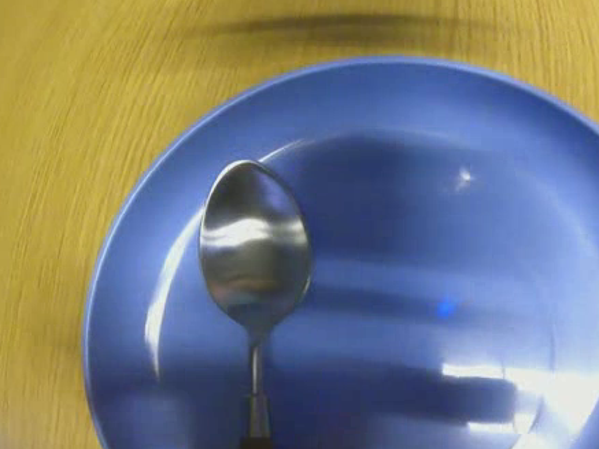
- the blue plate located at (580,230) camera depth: 0.13 metres.
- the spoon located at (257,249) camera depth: 0.15 metres.
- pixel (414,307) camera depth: 0.14 metres.
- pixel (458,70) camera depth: 0.13 metres.
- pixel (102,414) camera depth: 0.13 metres.
